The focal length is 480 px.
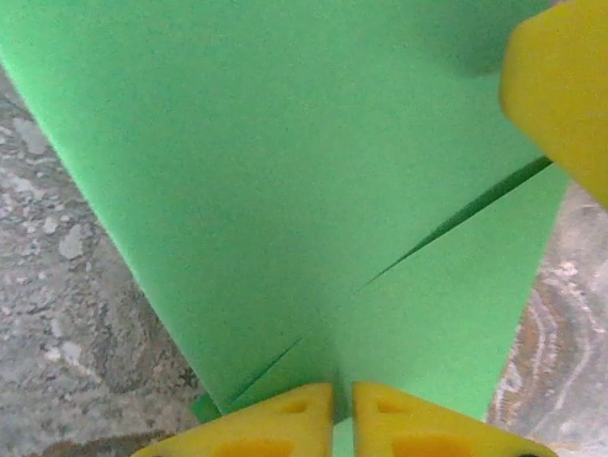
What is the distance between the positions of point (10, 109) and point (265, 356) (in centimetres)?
5.7

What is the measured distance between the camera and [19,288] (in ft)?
0.252

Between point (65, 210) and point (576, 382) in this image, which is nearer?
point (65, 210)

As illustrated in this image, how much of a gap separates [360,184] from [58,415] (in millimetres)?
65

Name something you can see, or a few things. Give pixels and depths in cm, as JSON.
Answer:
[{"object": "green paper", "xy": [291, 141], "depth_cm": 8.2}]

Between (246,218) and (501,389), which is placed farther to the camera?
(501,389)

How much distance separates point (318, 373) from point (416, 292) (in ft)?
0.083

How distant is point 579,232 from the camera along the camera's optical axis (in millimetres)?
116

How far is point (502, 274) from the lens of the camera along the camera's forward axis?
10.4 centimetres

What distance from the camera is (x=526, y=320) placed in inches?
4.58

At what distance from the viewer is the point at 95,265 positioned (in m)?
0.080

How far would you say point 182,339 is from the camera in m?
0.085

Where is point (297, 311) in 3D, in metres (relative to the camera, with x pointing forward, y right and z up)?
(0.089, -0.001, -0.015)

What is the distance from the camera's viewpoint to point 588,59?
0.063m

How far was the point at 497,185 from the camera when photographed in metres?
0.099

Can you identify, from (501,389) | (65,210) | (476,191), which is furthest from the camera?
(501,389)

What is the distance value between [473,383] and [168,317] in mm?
71

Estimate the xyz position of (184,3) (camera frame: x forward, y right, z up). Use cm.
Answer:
(7.1, -1.7, 3.3)
